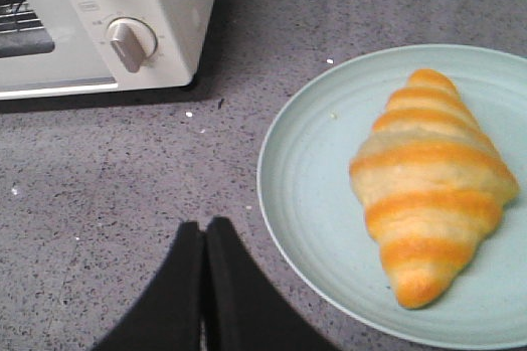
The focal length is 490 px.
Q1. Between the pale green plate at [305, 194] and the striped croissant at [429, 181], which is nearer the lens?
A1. the striped croissant

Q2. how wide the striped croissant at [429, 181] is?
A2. 81 mm

